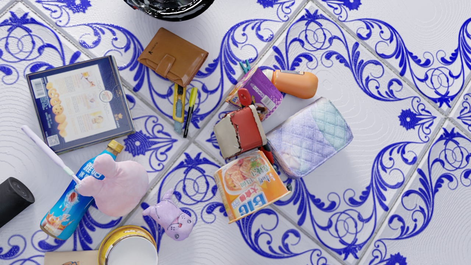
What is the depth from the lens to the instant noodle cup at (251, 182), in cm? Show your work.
Opposite edges: (228, 223), (290, 191)
Physical span across the view ≈ 15.0 cm
Apparent span = sqrt((290 - 228)^2 + (223 - 191)^2) = 70 px
Focal length ≈ 340 px
Depth = focal length * physical span / apparent span = 340 * 15.0 / 70 = 72.9 cm
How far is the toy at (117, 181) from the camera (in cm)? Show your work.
Opposite edges: (134, 161), (100, 211)
Physical span across the view ≈ 12.2 cm
Apparent span = sqrt((134 - 100)^2 + (211 - 161)^2) = 60 px
Depth = focal length * physical span / apparent span = 340 * 12.2 / 60 = 69.1 cm
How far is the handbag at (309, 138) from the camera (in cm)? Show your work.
Opposite edges: (277, 161), (342, 115)
Physical span across the view ≈ 19.1 cm
Apparent span = sqrt((342 - 277)^2 + (161 - 115)^2) = 80 px
Depth = focal length * physical span / apparent span = 340 * 19.1 / 80 = 81.2 cm
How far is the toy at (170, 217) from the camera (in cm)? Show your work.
Opposite edges: (158, 202), (187, 237)
Physical span across the view ≈ 9.9 cm
Apparent span = sqrt((187 - 158)^2 + (237 - 202)^2) = 45 px
Depth = focal length * physical span / apparent span = 340 * 9.9 / 45 = 74.8 cm
